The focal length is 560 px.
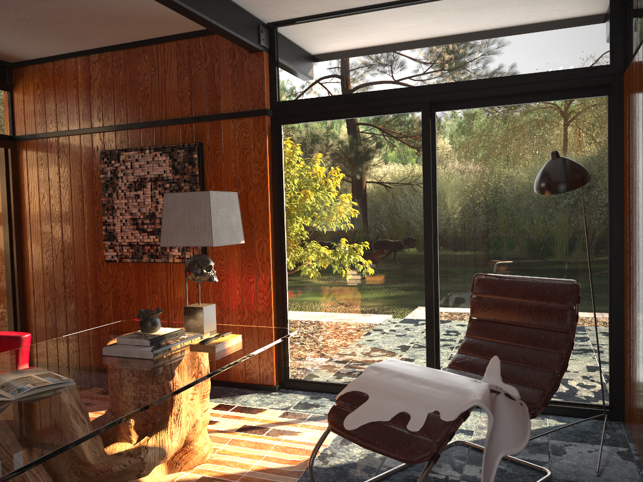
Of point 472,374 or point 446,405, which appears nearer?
point 446,405

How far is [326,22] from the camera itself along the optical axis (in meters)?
3.73

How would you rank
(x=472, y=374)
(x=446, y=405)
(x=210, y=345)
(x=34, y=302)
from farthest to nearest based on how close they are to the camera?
(x=34, y=302)
(x=472, y=374)
(x=210, y=345)
(x=446, y=405)

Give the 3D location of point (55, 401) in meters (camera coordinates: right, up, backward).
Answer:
(-0.89, -0.54, -1.86)

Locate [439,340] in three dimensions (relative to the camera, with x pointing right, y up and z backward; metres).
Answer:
(0.76, -0.64, -3.60)

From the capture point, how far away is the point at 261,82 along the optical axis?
384 cm

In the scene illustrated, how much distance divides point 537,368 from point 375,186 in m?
1.56

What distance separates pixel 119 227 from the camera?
168 inches

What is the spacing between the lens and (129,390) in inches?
76.9

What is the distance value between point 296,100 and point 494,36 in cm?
133

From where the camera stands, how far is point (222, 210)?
9.27 ft

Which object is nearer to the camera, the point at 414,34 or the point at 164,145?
the point at 414,34

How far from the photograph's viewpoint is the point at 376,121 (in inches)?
143

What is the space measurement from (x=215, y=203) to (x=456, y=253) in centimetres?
161

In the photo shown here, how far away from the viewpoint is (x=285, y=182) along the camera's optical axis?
3903 millimetres

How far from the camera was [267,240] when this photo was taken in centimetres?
389

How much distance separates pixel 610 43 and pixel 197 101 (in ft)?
8.80

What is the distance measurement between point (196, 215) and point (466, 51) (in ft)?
6.37

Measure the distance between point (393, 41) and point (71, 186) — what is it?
2791 mm

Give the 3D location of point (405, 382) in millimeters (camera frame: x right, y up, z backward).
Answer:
(352, -591, -2322)

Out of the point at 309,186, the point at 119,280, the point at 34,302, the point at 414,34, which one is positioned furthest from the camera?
the point at 34,302

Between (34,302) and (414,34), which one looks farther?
(34,302)

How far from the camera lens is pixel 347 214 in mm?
3746
